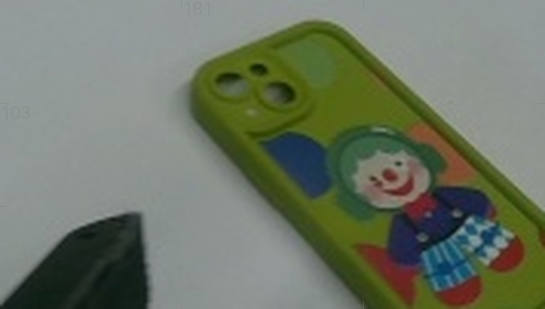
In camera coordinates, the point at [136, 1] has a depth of 28.6 cm.
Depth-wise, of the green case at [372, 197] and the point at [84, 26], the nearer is the green case at [372, 197].
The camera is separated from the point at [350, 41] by 27.3 cm.
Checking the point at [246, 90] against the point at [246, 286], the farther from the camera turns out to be the point at [246, 90].
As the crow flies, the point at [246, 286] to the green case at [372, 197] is 5.3 cm.
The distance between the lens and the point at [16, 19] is 26.9 cm.
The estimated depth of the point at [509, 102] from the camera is 28.4 cm.
